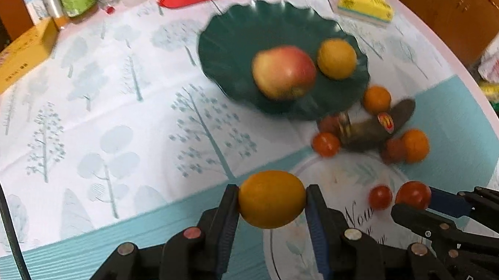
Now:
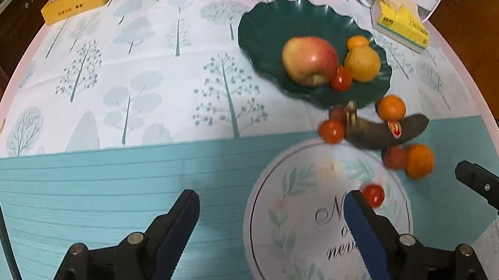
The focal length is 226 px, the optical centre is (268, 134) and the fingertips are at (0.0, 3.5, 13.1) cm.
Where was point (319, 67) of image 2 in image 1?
[298, 80]
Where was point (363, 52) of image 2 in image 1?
[336, 48]
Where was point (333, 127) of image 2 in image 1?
[327, 141]
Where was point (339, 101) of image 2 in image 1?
[325, 110]
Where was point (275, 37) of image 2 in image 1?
[239, 52]
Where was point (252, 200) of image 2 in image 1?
[267, 238]
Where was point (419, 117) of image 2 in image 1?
[406, 102]
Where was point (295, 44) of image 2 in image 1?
[265, 60]
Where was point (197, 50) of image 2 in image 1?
[160, 88]
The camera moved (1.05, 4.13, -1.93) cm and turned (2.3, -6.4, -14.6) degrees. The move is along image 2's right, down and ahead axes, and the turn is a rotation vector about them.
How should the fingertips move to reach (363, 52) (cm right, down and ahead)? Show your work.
Same point in image 1: (336, 48)
Lens distortion: too large to triangulate
Depth by eye ≈ 27.5 cm
Right of the camera ≈ 12.9 cm
Down from the camera ≈ -11.2 cm
From the fingertips = (right, down, depth) - fingertips = (12.9, -11.2, 27.5) - (0.0, 3.5, 13.1) = (12.9, -14.7, 14.4) cm
If I closed now, would that point be between the fingertips? no
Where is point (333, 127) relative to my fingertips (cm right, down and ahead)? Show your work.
Same point in image 1: (327, 141)
Lens distortion: small
Corrected for the turn = (327, 141) rotated by (-2.3, 6.4, 14.6) degrees = (350, 169)
Shift in y = 169 - 127 = 42 px
Pixels from centre = 169 - 134 = 35 px
Depth = (focal length * move down - pixels from centre * move ahead) / shift = (226 * 4.13 - 35 * (-1.93)) / 42 = (933.38 - (-67.55)) / 42 = 1000.93 / 42 = 23.8 cm
Right of the camera ≈ 7.0 cm
Down from the camera ≈ -0.8 cm
From the fingertips = (right, down, depth) - fingertips = (7.0, -0.8, 23.8) - (0.0, 3.5, 13.1) = (7.0, -4.3, 10.7) cm
If I closed now, would that point be between the fingertips? no
